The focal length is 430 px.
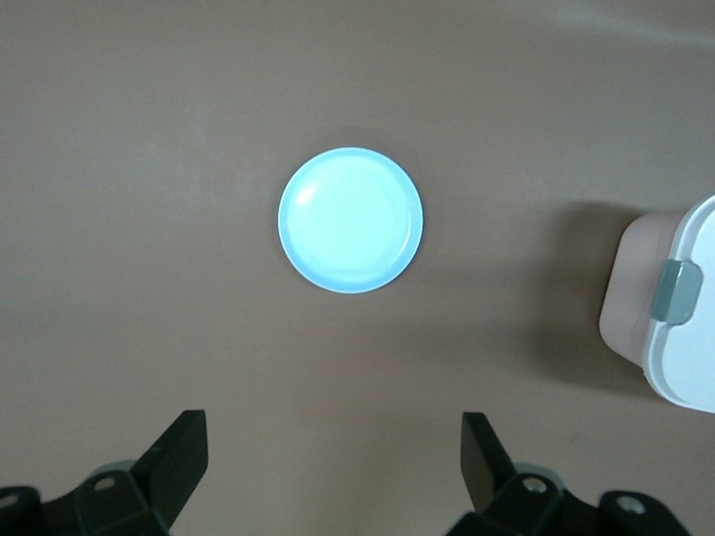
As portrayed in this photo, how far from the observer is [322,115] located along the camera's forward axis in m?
0.559

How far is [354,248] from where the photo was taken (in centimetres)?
57.6

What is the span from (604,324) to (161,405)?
0.618m

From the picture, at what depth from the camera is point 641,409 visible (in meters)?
0.623

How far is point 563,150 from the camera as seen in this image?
574mm

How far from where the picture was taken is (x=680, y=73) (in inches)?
22.28

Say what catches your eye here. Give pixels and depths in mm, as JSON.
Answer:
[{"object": "box", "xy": [682, 314], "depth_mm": 443}, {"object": "blue plate", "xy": [351, 220], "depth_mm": 571}]

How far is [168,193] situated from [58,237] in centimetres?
15.7

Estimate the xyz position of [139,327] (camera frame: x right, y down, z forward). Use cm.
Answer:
(-30.1, 7.5, 58.5)

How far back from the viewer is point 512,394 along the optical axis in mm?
614

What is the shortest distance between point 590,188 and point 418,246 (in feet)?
0.816

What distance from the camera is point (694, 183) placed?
585 mm

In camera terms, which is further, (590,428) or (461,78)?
(590,428)

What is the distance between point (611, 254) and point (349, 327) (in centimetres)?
37.6

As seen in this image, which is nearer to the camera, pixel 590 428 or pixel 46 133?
pixel 46 133

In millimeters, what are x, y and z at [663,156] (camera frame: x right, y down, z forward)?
(408, -157, 579)

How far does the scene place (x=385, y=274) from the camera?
22.64 inches

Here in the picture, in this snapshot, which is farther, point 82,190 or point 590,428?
point 590,428
